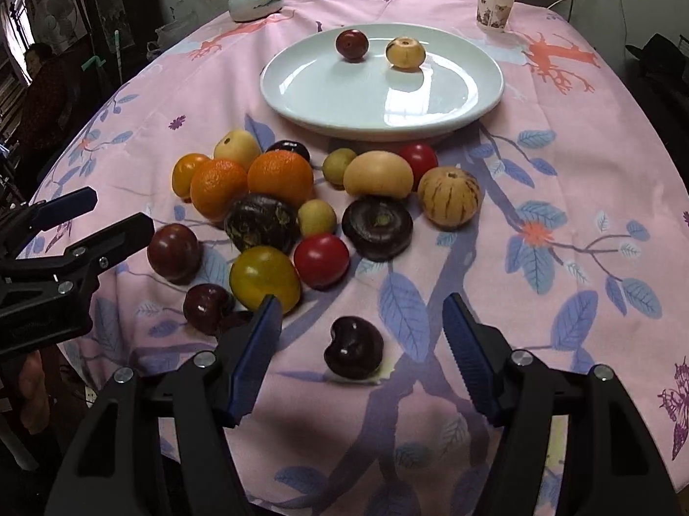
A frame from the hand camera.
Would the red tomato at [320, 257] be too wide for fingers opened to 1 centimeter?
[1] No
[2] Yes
[2] Yes
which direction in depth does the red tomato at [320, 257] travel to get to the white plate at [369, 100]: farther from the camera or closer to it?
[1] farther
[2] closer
[1] farther
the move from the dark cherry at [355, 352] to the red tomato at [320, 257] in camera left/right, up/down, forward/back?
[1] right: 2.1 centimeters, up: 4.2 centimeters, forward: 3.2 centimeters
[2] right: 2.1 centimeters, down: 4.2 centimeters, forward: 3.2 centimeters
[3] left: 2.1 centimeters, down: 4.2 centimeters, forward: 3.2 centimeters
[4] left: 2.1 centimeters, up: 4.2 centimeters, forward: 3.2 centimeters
[4] left: 2.1 centimeters, up: 4.2 centimeters, forward: 3.2 centimeters
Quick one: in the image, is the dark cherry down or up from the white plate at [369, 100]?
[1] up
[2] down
[2] down
